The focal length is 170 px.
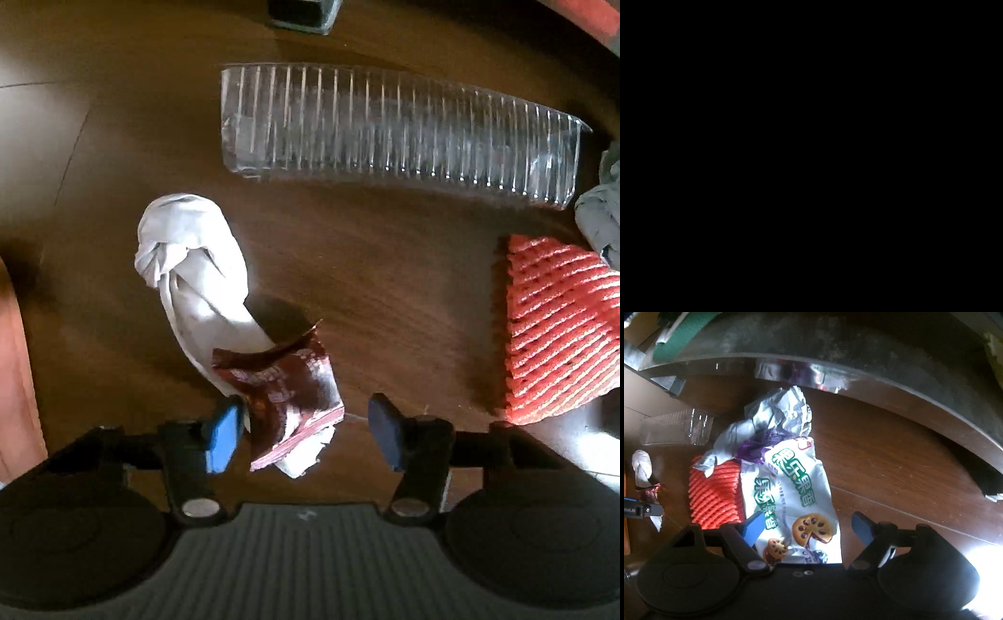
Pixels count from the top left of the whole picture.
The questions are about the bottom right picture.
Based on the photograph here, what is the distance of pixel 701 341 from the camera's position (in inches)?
4.17

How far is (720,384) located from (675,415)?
116 millimetres

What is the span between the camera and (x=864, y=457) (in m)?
0.193

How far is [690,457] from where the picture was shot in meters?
0.236

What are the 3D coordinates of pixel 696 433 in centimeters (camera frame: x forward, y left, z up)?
(24.0, 17.8, 6.4)

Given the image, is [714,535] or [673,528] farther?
[673,528]

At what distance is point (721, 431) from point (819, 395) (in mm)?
144

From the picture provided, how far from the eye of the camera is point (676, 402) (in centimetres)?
26.1

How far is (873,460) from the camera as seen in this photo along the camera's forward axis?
0.628 feet

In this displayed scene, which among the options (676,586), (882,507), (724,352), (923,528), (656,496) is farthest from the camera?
(656,496)

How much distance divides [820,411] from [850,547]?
164 millimetres

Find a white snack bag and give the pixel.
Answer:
[795,492]

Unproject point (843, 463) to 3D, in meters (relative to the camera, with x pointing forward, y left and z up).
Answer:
(0.197, -0.040, 0.011)

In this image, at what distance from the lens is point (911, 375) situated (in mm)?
85

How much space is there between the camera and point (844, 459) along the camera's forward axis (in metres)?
0.197

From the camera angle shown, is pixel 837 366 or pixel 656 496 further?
pixel 656 496

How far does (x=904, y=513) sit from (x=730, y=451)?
0.674ft

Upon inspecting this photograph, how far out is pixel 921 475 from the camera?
179 mm
